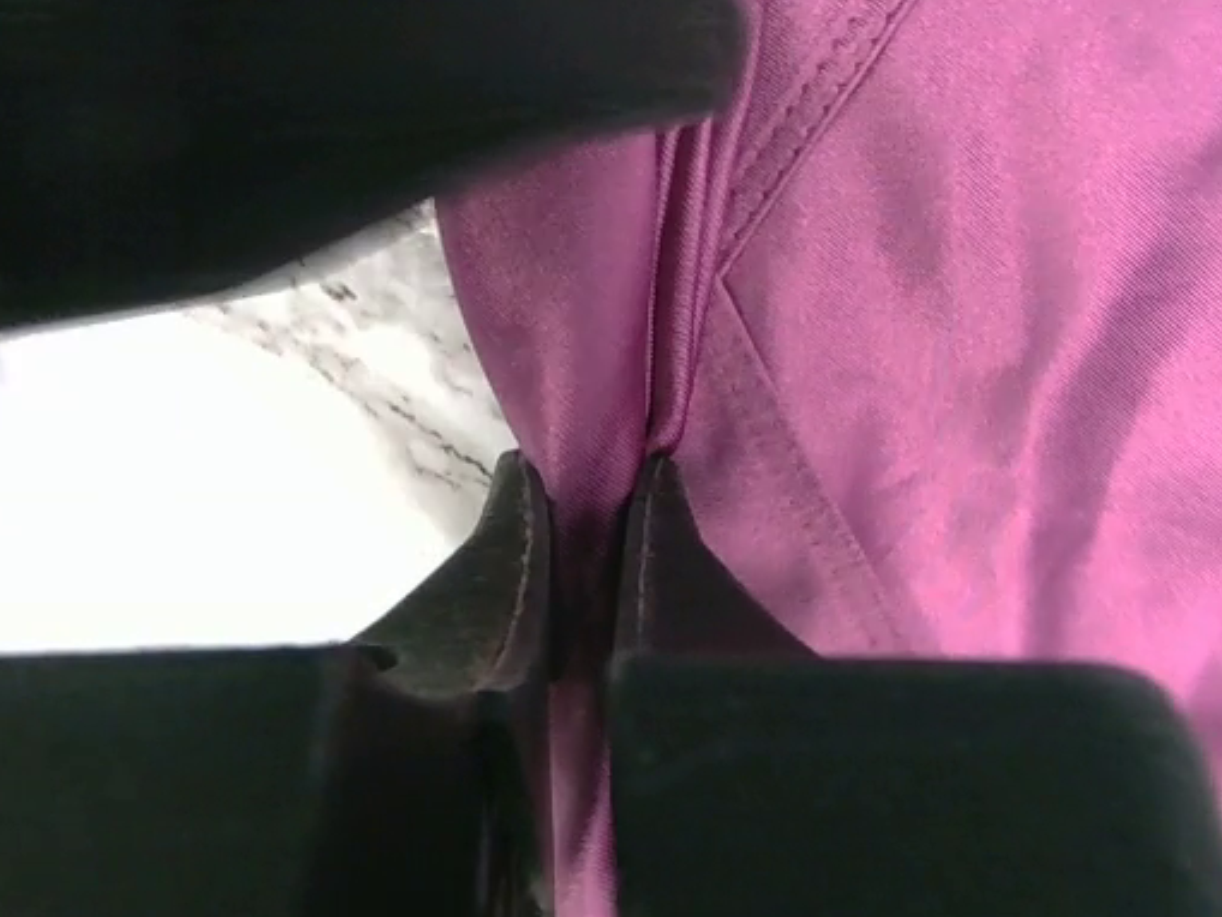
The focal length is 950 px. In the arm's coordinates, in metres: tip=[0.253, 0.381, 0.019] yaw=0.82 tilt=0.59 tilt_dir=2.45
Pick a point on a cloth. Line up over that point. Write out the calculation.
Cloth: at (1002, 322)
Spot straight below the gripper: (605, 476)
Error right in the image ≈ 0.060 m
Error up in the image ≈ 0.027 m
Image right, in the arm's axes = (cos(yaw), sin(yaw)) = (cos(0.82), sin(0.82)) = (0.682, 0.731)
Image up, in the arm's axes = (-sin(yaw), cos(yaw)) = (-0.731, 0.682)
Move = error right × image right + error up × image up = 0.060 × (0.682, 0.731) + 0.027 × (-0.731, 0.682) = (0.021, 0.062) m
Target = tip + move = (0.253, 0.381) + (0.021, 0.062) = (0.274, 0.443) m
Length of the move = √(0.021² + 0.062²) = 0.065 m
Lined up already (within 0.02 m)? 0.065 ≥ 0.02, so no
